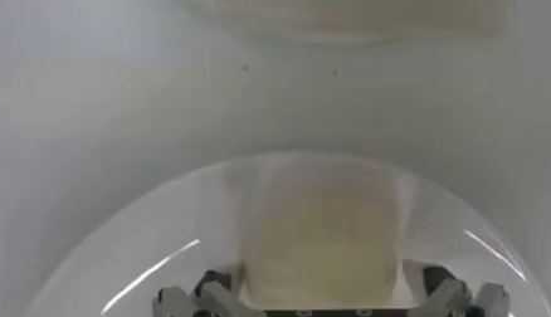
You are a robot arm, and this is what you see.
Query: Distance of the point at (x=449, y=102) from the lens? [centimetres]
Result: The point at (x=449, y=102) sits about 24.1 centimetres away.
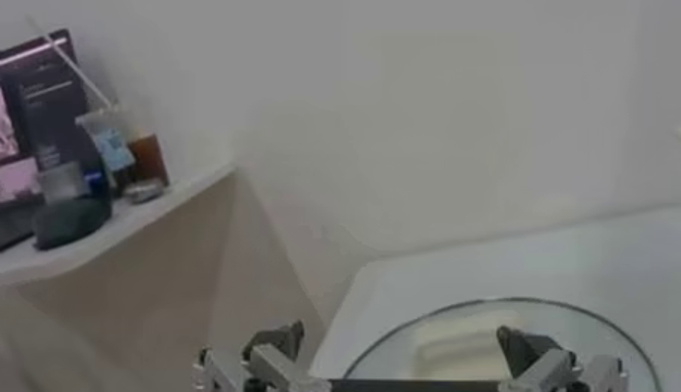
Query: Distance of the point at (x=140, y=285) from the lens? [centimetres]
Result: The point at (x=140, y=285) sits about 94.3 centimetres away.
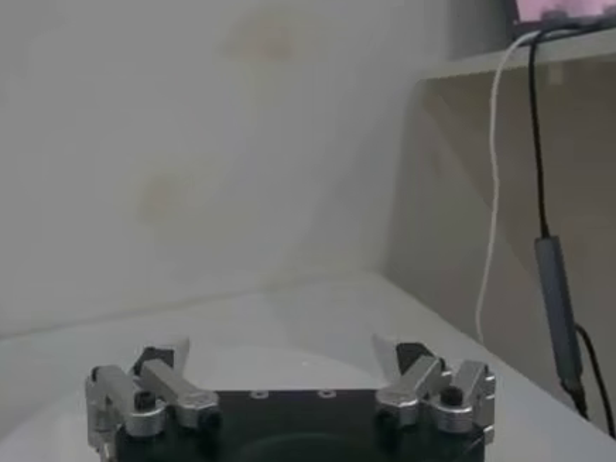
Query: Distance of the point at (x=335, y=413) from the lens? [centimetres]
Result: The point at (x=335, y=413) sits about 15.5 centimetres away.
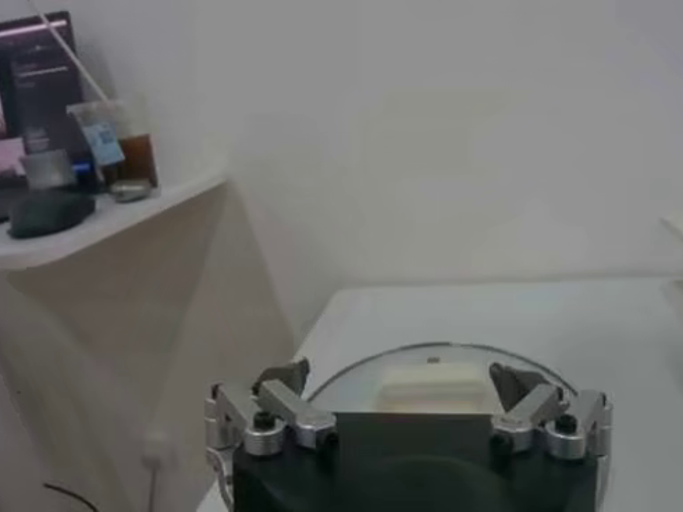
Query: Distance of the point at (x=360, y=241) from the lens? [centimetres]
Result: The point at (x=360, y=241) sits about 72.2 centimetres away.
